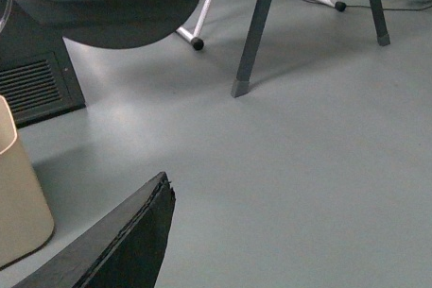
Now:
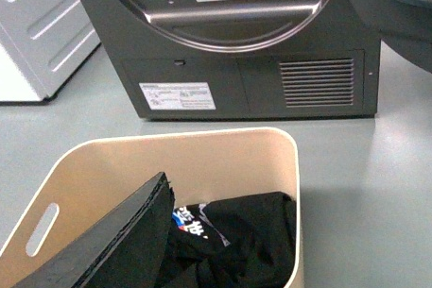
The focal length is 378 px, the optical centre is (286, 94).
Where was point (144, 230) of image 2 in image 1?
on the gripper
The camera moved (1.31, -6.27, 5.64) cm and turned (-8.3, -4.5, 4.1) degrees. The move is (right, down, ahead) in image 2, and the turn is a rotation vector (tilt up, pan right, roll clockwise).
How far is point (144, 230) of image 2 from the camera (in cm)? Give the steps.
Same point in image 1: it moves with the camera, so can't triangulate
Depth ≈ 8.3 cm
